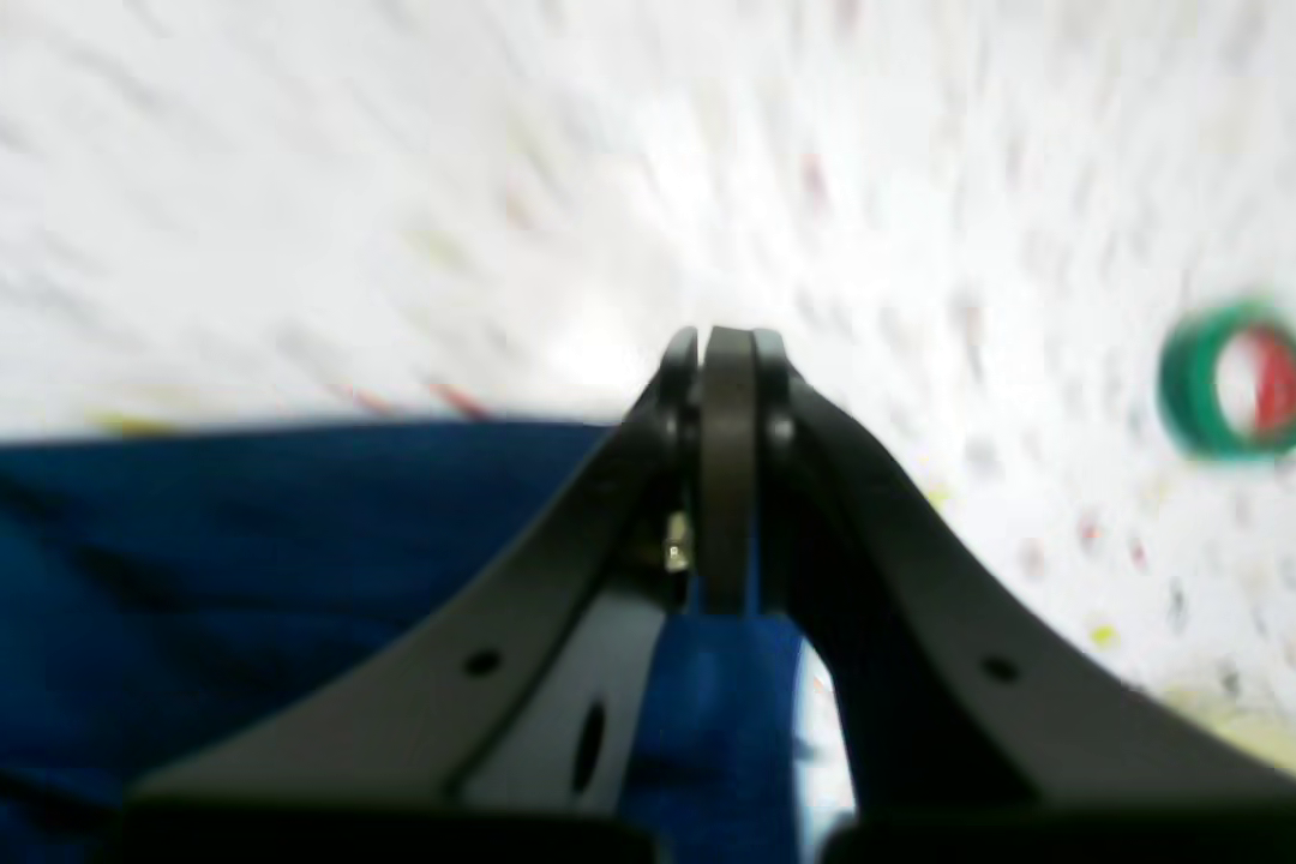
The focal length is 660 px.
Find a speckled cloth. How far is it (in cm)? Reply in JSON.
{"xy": [345, 208], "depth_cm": 17.0}
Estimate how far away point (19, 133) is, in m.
0.155
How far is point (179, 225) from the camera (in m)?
0.162
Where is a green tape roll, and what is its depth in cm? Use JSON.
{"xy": [1289, 388], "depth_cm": 21.8}
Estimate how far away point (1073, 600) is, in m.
0.209
